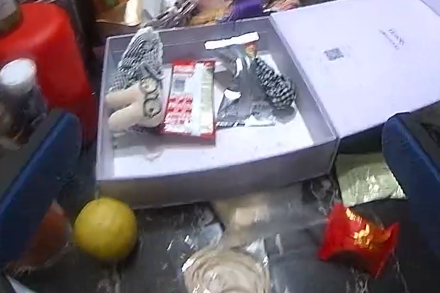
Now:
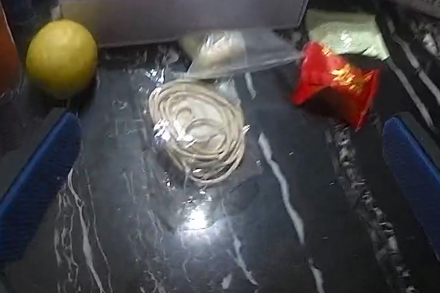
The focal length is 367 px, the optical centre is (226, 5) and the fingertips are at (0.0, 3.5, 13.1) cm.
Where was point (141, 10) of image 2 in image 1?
[175, 182]
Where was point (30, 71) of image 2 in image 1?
[79, 243]
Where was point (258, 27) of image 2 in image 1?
[287, 184]
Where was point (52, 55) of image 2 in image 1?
[98, 236]
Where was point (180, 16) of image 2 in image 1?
[213, 182]
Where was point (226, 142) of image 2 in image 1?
out of view
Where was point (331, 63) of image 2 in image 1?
[354, 225]
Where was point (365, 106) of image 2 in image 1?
[384, 258]
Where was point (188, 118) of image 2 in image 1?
[219, 285]
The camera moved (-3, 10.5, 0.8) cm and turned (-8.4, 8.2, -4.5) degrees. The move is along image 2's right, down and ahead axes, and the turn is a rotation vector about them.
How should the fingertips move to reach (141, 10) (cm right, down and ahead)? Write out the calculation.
In image 1: (175, 182)
Lens distortion: too large to triangulate
Estimated depth ≈ 29.7 cm
Right of the camera ≈ -7.1 cm
Down from the camera ≈ 0.4 cm
Offset = (right, down, depth) - fingertips = (-7.1, 0.4, 29.7) - (0.0, 3.5, 13.1) = (-7.1, -3.1, 16.6) cm
Would the fingertips close on that exact spot? no
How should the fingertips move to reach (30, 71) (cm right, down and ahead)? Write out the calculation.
In image 1: (79, 243)
Lens distortion: too large to triangulate
Estimated depth ≈ 23.6 cm
Right of the camera ≈ -14.3 cm
Down from the camera ≈ 4.8 cm
Offset = (right, down, depth) - fingertips = (-14.3, 4.8, 23.6) - (0.0, 3.5, 13.1) = (-14.3, 1.3, 10.5) cm
Would the fingertips close on that exact spot? no
